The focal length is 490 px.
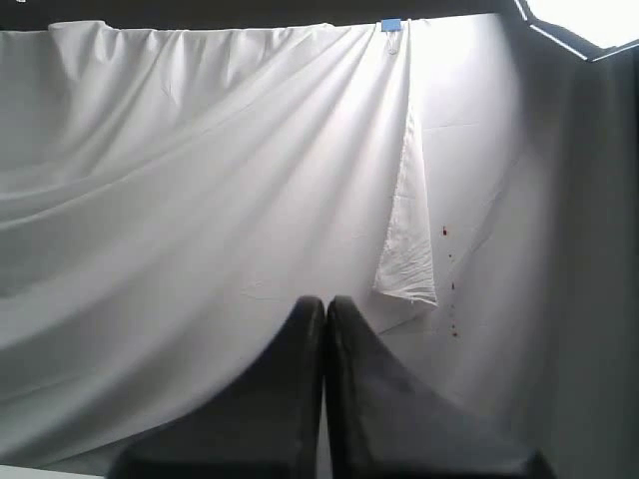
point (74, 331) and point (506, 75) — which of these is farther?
point (74, 331)

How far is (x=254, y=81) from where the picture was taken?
124.5 centimetres

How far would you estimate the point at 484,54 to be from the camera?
121.6 centimetres

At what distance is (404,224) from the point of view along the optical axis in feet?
3.896

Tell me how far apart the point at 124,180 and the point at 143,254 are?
203 millimetres

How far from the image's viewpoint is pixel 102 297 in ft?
4.232

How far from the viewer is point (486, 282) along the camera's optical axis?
1.182 m

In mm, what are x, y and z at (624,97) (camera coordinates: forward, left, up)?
(1123, -691, 276)

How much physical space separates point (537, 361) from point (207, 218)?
0.868 m

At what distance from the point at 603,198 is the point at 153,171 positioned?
43.39 inches

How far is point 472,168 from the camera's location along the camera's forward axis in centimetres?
120.1

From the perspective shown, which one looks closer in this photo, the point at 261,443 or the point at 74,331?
the point at 261,443

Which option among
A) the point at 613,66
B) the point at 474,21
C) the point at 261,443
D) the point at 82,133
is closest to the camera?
the point at 261,443

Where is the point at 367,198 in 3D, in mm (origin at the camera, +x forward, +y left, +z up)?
(1217, -121, 53)

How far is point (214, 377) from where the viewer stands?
4.110 feet

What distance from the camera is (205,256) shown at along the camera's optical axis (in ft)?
4.135

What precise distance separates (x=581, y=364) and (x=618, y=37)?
0.704 meters

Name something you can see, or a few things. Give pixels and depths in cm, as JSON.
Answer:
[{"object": "white cloth backdrop", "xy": [201, 180], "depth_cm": 126.7}]
